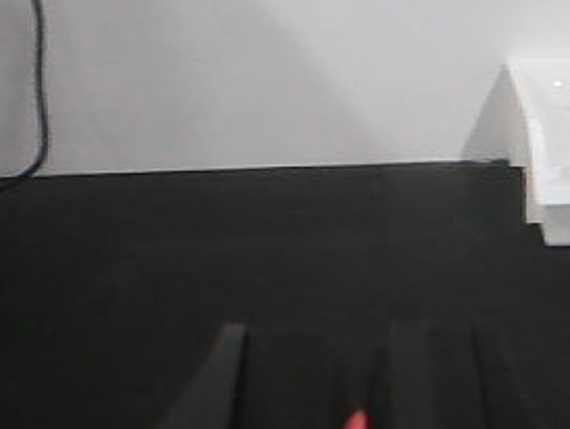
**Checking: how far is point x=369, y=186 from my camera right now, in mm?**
1062

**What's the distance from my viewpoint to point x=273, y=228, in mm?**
995

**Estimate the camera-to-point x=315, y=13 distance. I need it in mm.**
1051

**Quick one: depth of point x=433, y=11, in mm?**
1039

